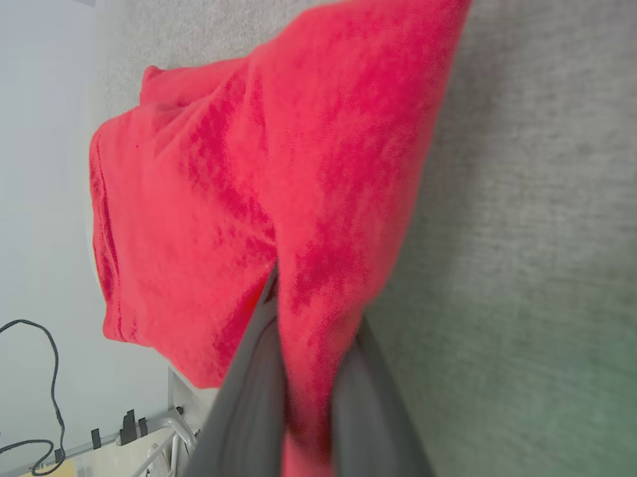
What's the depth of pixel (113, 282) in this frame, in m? 0.208 m
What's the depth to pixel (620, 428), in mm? 76 mm
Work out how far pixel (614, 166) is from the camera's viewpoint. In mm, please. 72 mm
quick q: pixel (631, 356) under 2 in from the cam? no
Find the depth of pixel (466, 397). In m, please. 0.101 m
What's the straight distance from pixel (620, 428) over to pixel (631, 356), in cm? 1.9 cm
